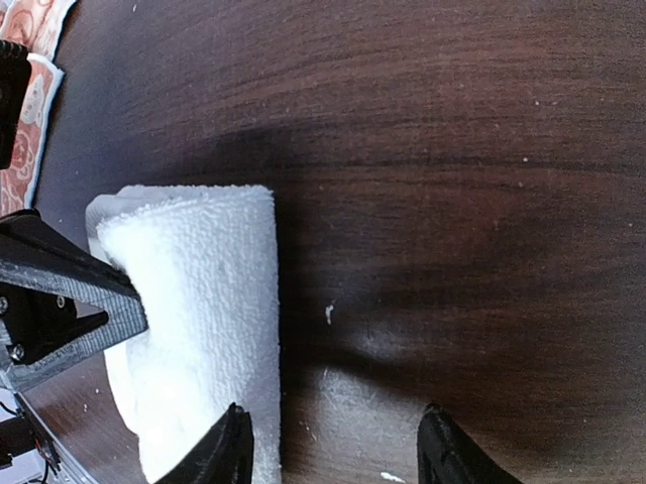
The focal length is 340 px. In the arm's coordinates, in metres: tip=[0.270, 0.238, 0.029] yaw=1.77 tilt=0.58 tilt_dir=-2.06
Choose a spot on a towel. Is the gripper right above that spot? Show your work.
Towel: at (194, 247)
Going straight down, the gripper lands at: (358, 396)
Error right in the picture ≈ -0.036 m
Error up in the picture ≈ 0.053 m
Picture right, in the arm's axes = (cos(yaw), sin(yaw)) = (cos(1.77), sin(1.77)) = (-0.198, 0.980)
Picture up, in the arm's axes = (-sin(yaw), cos(yaw)) = (-0.980, -0.198)
Move = error right × picture right + error up × picture up = -0.036 × (-0.198, 0.980) + 0.053 × (-0.980, -0.198) = (-0.045, -0.046) m
New position = tip + move = (0.270, 0.238) + (-0.045, -0.046) = (0.225, 0.192) m
Length of the move = √((-0.045)² + (-0.046)²) = 0.064 m
Lined up (within 0.02 m)? 0.064 ≥ 0.02, so no
